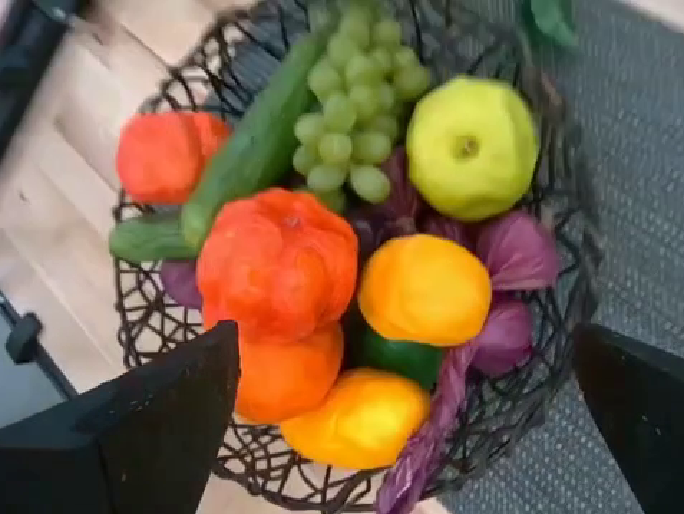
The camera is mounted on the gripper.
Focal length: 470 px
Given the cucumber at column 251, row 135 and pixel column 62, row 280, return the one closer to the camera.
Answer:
It's the cucumber at column 251, row 135.
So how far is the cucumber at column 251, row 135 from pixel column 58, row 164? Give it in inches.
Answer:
That's roughly 14.5 inches.
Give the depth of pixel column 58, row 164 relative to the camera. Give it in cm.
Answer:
Pixel column 58, row 164 sits about 52.9 centimeters away.
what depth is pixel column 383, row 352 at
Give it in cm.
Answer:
Somewhere near 26.7 centimeters.
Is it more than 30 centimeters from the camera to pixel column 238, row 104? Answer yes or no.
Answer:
yes
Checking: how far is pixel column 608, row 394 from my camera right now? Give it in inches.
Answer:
About 3.5 inches from the camera.
